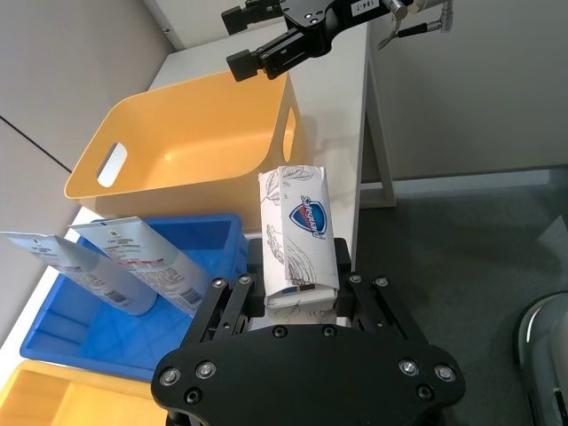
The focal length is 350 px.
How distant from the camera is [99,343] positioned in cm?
49.6

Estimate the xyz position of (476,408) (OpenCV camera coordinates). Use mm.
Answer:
(536, 544, 960)

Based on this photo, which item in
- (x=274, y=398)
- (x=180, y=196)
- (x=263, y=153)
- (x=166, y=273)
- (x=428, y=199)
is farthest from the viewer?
(x=428, y=199)

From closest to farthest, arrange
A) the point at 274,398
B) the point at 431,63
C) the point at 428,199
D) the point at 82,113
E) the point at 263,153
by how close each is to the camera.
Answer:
the point at 274,398
the point at 263,153
the point at 82,113
the point at 431,63
the point at 428,199

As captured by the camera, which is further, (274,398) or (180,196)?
(180,196)

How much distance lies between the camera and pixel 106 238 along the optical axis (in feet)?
1.042

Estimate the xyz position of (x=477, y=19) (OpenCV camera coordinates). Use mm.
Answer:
(460, -459, 816)

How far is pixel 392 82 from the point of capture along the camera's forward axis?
99.8cm

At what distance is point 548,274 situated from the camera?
1100mm

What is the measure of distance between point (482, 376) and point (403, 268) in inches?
16.25

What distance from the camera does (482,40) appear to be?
856 millimetres

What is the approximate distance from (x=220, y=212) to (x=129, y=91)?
58.5cm

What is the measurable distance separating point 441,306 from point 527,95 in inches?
26.97

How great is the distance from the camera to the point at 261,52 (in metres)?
0.251

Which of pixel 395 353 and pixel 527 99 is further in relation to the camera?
pixel 527 99

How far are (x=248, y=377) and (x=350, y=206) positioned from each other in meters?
0.395

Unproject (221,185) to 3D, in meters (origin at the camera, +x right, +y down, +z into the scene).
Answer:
(-0.071, -0.032, 0.399)

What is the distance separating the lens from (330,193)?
1.640 ft

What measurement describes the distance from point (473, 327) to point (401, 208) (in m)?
0.531

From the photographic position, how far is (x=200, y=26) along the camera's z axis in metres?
0.929

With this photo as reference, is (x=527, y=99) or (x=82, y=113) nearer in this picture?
(x=82, y=113)

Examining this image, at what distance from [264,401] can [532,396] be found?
3.518ft

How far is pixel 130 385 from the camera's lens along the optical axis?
1.183 ft
